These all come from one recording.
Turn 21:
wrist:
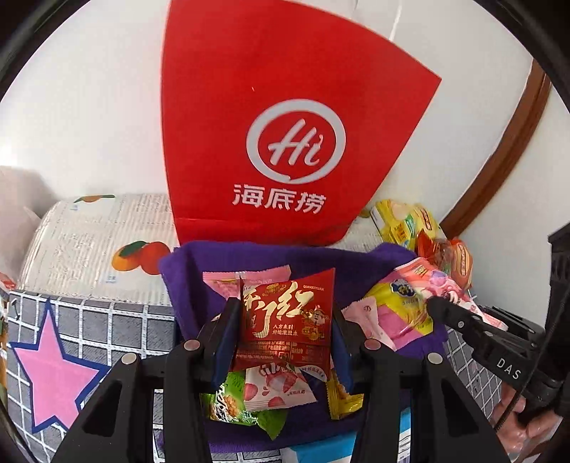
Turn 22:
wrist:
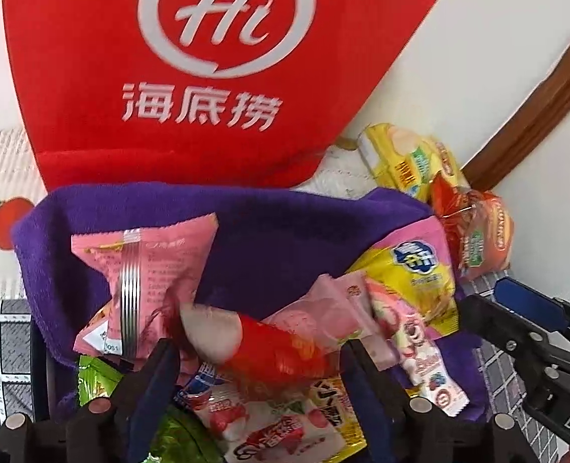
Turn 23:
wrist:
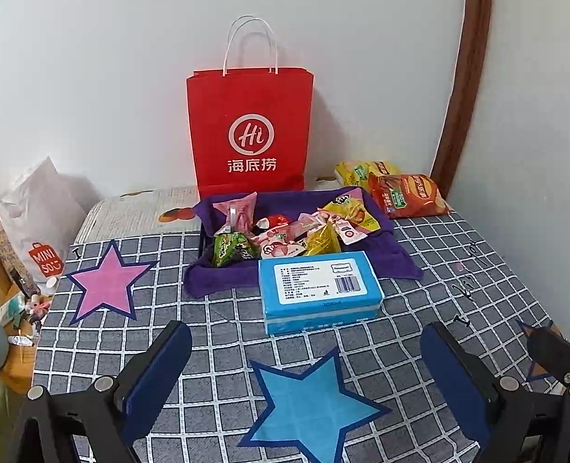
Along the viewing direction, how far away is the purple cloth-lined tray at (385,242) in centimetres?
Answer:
48 cm or so.
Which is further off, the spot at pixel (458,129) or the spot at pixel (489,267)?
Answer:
It would be the spot at pixel (458,129).
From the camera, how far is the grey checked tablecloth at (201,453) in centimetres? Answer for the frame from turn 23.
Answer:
It's roughly 22 cm from the lens.
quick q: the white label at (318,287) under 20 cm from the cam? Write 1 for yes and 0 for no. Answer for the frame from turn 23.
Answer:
0
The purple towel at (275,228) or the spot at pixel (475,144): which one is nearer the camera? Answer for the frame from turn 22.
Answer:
Pretty sure it's the purple towel at (275,228).
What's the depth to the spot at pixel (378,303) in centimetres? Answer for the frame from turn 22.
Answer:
20 cm, roughly.
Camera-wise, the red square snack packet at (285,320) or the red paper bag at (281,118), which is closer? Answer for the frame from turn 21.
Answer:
The nearer one is the red square snack packet.
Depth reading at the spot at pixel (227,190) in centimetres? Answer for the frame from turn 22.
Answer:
That's 21 cm.
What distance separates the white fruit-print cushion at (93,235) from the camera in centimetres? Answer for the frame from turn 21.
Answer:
Maybe 22 cm.
